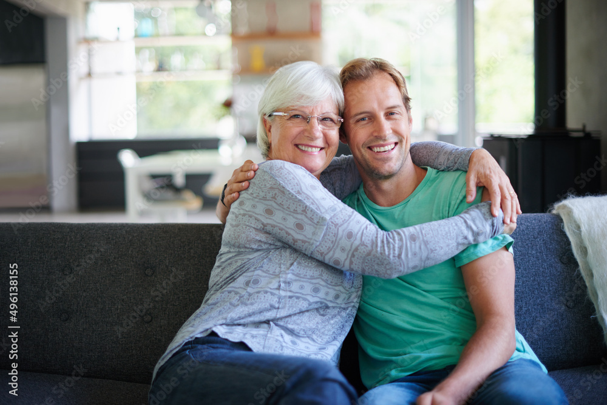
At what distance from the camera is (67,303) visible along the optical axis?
157cm

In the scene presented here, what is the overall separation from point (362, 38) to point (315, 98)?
21.7 ft

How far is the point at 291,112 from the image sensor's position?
1365 millimetres

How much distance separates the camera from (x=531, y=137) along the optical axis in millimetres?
2988

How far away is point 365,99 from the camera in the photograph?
1386 millimetres

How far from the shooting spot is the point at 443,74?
7.11 metres

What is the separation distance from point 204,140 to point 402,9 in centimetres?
346

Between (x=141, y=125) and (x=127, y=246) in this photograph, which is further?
(x=141, y=125)

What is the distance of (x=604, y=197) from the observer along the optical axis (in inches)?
63.4

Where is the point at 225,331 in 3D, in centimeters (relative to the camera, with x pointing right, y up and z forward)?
(-18, -30, 117)

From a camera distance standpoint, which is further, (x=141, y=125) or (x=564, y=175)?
(x=141, y=125)

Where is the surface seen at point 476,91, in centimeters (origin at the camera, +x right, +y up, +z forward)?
(218, 141, 638)

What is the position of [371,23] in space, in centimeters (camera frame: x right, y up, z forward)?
(102, 266, 749)

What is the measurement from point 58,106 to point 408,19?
17.0 feet

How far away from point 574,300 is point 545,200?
5.34ft

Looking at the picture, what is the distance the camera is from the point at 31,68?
7086mm

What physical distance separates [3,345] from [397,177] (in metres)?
1.33

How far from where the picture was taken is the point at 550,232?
1.58m

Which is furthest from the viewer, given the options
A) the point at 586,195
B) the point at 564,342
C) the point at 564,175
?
the point at 564,175

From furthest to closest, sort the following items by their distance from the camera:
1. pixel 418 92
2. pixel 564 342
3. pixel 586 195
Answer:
1. pixel 418 92
2. pixel 586 195
3. pixel 564 342

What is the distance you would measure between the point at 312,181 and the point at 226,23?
6691mm

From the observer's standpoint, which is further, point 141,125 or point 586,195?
point 141,125

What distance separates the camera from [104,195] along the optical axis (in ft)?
23.8
